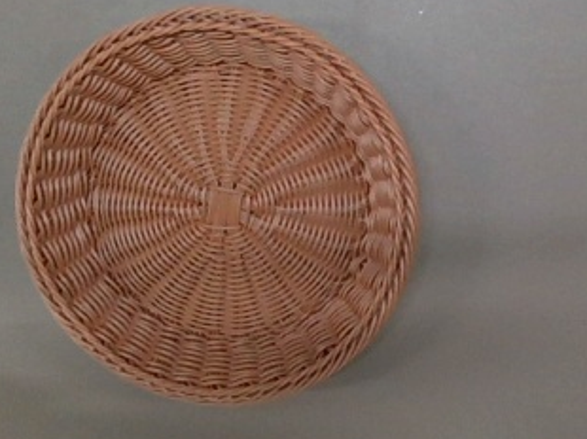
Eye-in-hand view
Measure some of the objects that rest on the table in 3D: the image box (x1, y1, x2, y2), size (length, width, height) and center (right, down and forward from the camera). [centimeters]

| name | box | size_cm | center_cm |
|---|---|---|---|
| round wicker basket | [17, 8, 418, 403] | [28.2, 28.1, 5.5] | [-5.2, -0.8, 57.0] |

